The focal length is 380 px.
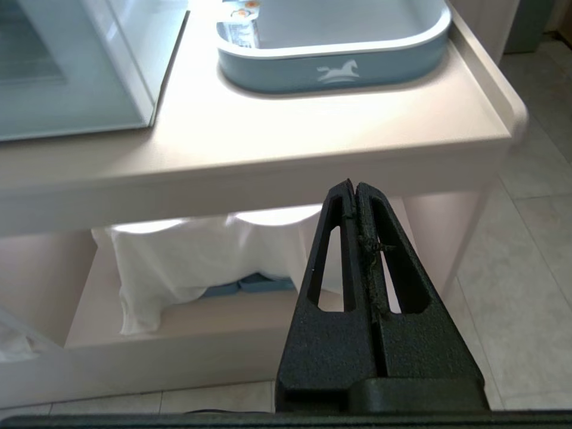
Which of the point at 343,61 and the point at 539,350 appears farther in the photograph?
the point at 539,350

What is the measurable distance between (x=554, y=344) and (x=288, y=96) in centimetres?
115.6

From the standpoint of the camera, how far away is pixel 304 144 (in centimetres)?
46.9

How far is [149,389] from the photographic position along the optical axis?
1.160m

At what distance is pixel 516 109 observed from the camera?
0.438 metres

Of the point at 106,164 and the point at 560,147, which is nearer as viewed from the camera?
the point at 106,164

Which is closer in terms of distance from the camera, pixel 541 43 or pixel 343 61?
pixel 343 61

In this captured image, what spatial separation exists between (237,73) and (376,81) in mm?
192

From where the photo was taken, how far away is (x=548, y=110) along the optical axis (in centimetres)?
173.4

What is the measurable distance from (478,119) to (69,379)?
1128mm

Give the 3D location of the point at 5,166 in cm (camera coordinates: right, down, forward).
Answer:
(-33.9, -5.8, 50.2)

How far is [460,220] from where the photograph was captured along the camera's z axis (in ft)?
2.040

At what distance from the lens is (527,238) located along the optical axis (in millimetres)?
1346

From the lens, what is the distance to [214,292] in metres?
0.898

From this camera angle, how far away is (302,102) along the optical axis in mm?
522

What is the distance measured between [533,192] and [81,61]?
1.589 meters

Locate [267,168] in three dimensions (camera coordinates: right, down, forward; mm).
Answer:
(-22, -54, 467)

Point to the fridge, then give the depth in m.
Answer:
(29, 112), 0.488 m
